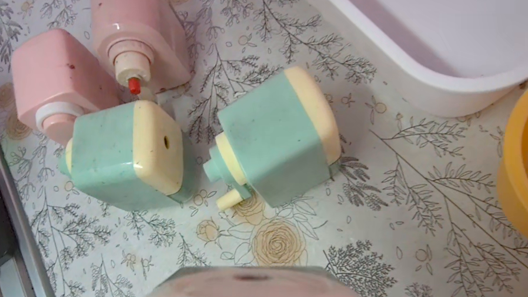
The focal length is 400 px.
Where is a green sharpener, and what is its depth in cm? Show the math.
Location: (126, 154)
Edges: (65, 167), (184, 148)
Size in pixels = √((184 - 65)² + (167 - 148)²) = 121 px
Actual size ≈ 8.3 cm
Distance = focal length × actual size / size in pixels = 400 × 8.3 / 121 = 27.4 cm
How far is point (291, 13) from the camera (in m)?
0.349
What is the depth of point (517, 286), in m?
0.250
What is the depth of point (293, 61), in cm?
33.7
